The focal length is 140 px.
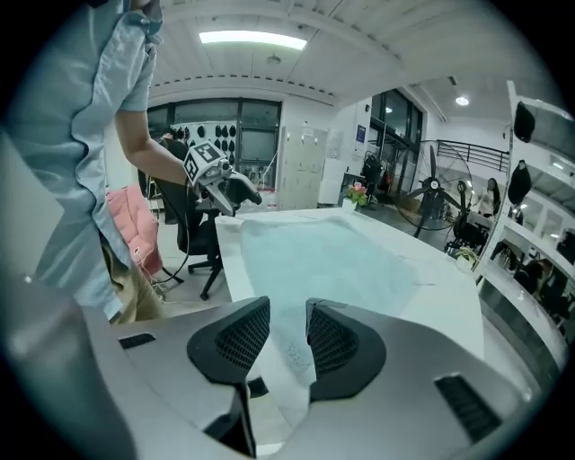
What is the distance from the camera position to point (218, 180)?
0.28 metres

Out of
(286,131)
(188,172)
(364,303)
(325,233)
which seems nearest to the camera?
(364,303)

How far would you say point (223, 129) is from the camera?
2.48m

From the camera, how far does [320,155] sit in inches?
101.86

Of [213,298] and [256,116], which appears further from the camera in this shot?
[256,116]

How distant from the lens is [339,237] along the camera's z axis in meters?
0.39

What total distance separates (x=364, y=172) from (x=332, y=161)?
1447 millimetres

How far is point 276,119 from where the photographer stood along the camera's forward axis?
2671mm

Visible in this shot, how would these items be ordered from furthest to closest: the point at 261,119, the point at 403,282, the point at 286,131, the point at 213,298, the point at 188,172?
the point at 261,119
the point at 286,131
the point at 213,298
the point at 188,172
the point at 403,282

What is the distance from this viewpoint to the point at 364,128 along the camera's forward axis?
112.67 inches

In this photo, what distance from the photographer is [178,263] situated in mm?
1183

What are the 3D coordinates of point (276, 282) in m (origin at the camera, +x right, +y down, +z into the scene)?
(-0.020, 0.082, 0.213)

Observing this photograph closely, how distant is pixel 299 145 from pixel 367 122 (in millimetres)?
2361

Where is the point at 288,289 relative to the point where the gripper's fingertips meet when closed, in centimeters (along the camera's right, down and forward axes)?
(0.7, 3.7, 9.5)

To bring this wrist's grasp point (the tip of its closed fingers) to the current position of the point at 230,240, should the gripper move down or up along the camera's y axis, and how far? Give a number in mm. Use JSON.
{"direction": "up", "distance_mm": 33}

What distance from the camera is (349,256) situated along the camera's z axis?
302 millimetres

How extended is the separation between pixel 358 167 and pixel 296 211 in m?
3.77

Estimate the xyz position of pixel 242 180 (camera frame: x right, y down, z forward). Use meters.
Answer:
(-0.119, -0.133, 0.322)

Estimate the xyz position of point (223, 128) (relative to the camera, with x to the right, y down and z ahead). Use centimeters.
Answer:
(-149.1, -237.7, 245.8)

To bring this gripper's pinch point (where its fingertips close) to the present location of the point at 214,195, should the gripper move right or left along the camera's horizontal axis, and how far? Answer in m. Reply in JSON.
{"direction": "left", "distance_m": 0.153}

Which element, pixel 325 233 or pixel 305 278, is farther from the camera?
pixel 325 233

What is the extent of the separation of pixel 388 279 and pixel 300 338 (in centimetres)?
21.6

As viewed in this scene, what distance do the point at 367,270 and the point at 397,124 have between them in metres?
6.10

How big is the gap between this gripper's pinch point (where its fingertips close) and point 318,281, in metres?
0.13

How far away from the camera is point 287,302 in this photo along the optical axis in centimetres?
18.1

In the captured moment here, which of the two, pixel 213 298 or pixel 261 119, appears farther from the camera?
pixel 261 119

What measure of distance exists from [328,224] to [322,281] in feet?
0.97
